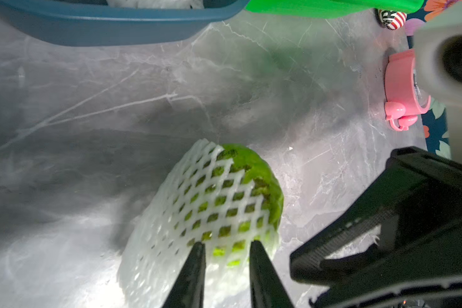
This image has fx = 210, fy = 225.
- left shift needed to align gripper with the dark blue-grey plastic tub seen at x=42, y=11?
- Yes
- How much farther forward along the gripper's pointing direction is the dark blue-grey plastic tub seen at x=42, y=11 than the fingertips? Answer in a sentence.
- The forward distance from the fingertips along the gripper's pointing direction to the dark blue-grey plastic tub seen at x=42, y=11 is 30 millimetres.
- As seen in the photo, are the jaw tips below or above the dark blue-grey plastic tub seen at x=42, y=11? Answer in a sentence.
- In the photo, the jaw tips are below the dark blue-grey plastic tub seen at x=42, y=11.
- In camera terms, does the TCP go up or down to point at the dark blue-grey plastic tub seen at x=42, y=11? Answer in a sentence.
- In image space, the end effector points at the dark blue-grey plastic tub seen at x=42, y=11 after moving up.
